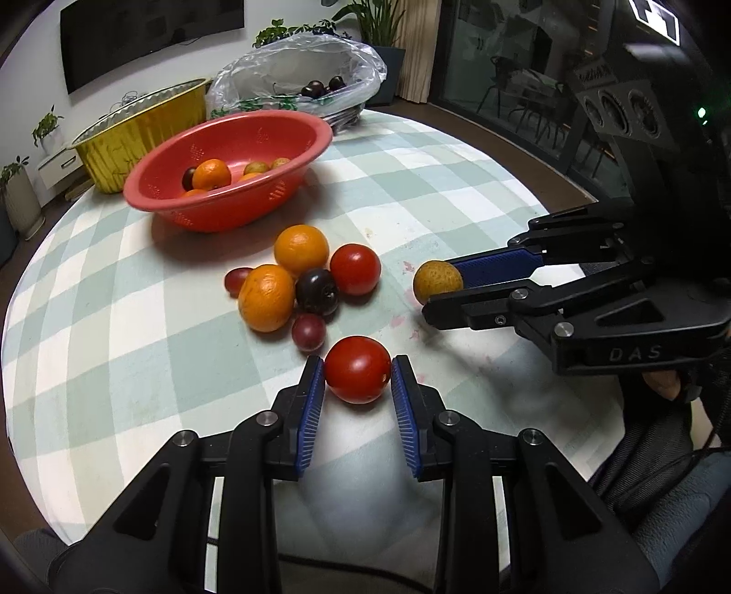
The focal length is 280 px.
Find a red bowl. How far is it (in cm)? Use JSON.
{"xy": [240, 139], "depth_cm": 27.4}
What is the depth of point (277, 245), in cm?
16.9
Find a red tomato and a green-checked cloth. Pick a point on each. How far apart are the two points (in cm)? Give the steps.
Red tomato: at (359, 363), depth ≈ 11.7 cm
Green-checked cloth: at (128, 345), depth ≈ 14.5 cm
Offset in the image plane ≈ 15.9 cm
Depth offset = 14.5 − 11.7 = 2.8 cm
Straight-line distance = √(offset in the image plane² + depth offset²) = √(15.9² + 2.8²) = 16.1 cm
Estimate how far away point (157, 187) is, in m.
0.21
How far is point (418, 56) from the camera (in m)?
1.75
